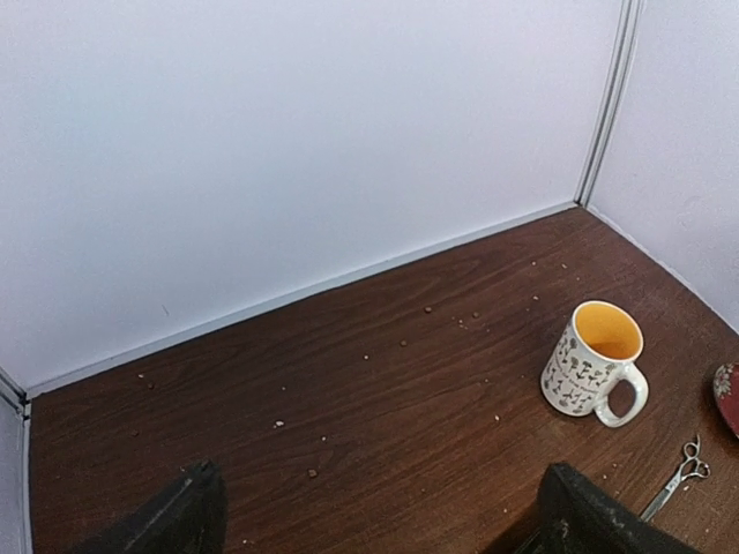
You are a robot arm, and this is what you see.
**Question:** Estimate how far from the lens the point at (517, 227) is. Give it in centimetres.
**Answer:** 70.9 cm.

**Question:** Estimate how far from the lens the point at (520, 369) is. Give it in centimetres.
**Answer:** 47.4 cm.

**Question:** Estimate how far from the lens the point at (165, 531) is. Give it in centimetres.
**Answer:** 6.5 cm.

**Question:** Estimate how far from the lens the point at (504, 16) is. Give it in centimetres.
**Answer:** 45.5 cm.

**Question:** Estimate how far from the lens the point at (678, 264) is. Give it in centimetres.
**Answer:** 65.8 cm.

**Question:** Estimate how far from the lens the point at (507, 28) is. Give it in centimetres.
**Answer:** 47.1 cm.

